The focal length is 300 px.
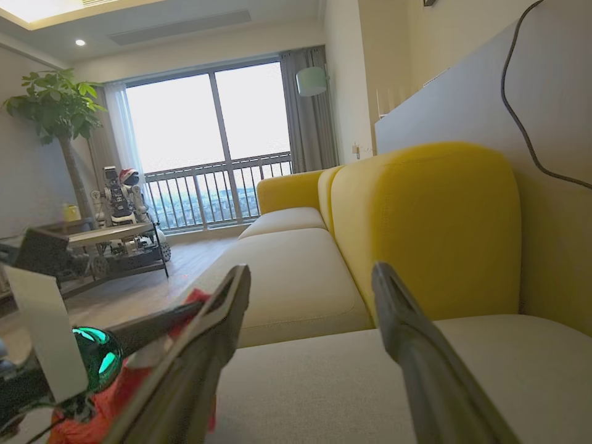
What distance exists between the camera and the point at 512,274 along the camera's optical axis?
549mm

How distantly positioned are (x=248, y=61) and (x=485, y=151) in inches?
128.74

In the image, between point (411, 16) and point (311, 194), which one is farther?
point (311, 194)

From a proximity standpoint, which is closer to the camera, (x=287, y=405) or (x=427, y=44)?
(x=287, y=405)

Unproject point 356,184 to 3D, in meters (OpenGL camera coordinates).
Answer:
(0.154, 0.095, -0.767)

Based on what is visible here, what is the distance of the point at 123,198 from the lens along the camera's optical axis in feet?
8.42

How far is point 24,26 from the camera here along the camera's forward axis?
8.106ft

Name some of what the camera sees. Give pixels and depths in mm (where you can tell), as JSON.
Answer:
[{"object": "potted tree", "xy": [56, 111], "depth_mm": 2646}, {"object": "balcony window", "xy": [208, 136]}]

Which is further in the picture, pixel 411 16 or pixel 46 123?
pixel 46 123

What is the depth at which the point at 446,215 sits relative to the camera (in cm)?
54.9

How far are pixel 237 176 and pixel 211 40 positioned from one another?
1.42 m

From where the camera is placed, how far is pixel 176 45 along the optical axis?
317.9 centimetres

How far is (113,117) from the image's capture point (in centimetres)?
333.5

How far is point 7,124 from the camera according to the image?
2.44 metres

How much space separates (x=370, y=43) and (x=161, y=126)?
2648 millimetres

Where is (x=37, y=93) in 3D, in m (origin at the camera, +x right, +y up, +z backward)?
(-2.227, 1.108, -2.608)

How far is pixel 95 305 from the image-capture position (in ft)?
6.38

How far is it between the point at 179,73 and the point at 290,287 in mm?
3323
